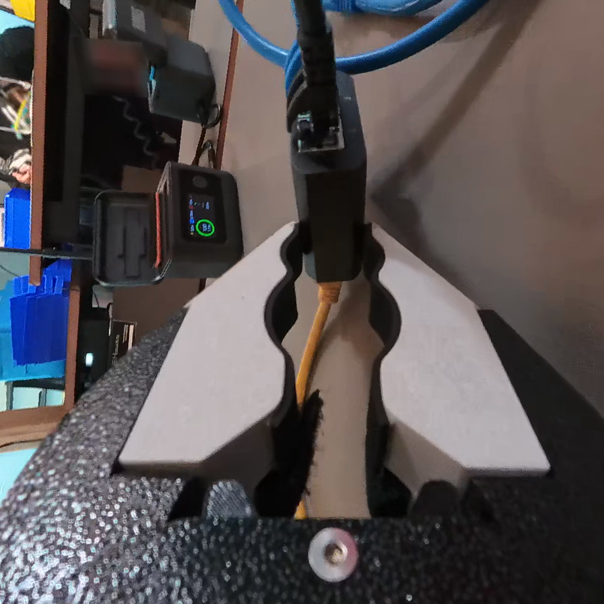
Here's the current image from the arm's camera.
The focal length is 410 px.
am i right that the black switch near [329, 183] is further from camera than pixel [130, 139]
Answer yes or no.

no

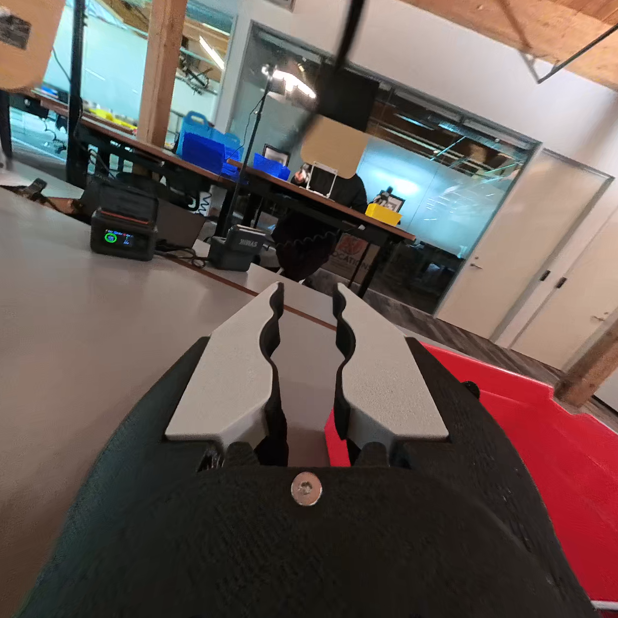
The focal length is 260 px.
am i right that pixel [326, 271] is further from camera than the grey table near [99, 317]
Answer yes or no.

yes

